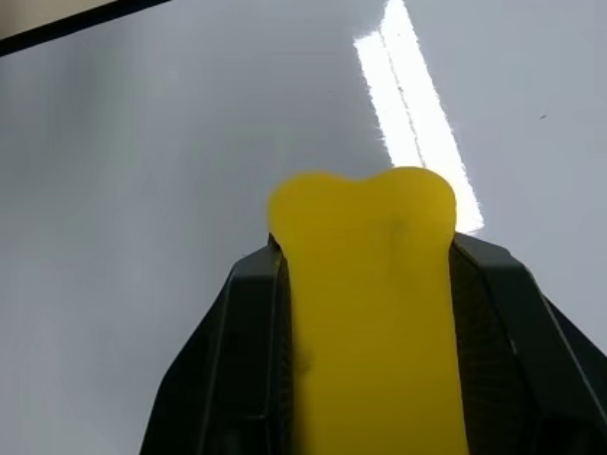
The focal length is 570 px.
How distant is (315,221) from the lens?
0.309 ft

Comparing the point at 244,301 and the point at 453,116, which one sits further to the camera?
the point at 453,116

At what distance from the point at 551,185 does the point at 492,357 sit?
0.073m

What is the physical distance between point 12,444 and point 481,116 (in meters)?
0.138

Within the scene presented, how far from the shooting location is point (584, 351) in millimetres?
68

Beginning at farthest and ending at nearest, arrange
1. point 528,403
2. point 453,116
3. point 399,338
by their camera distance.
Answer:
point 453,116 → point 399,338 → point 528,403

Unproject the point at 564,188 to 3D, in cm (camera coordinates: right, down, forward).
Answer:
(6.0, -0.9, 13.0)

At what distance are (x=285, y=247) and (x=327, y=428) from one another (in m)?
0.028

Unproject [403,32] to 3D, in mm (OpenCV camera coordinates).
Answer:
(26, -50, 145)

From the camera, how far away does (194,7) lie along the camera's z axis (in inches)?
6.22

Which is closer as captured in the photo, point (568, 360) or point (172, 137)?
point (568, 360)

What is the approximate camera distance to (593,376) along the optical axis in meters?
0.065

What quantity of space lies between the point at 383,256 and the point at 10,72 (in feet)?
0.419

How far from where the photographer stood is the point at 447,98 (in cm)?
13.9

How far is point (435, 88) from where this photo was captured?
0.461 ft

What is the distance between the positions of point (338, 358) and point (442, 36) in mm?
94

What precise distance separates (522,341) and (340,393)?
0.028 meters

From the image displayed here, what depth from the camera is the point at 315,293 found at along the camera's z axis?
9.0cm

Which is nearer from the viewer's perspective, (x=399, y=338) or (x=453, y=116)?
(x=399, y=338)

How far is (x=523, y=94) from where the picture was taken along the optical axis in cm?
13.6

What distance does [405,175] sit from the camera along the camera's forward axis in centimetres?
9.7

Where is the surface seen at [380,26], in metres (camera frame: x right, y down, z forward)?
(0.020, -0.052, 0.146)

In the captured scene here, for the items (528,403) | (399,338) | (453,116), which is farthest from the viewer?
(453,116)
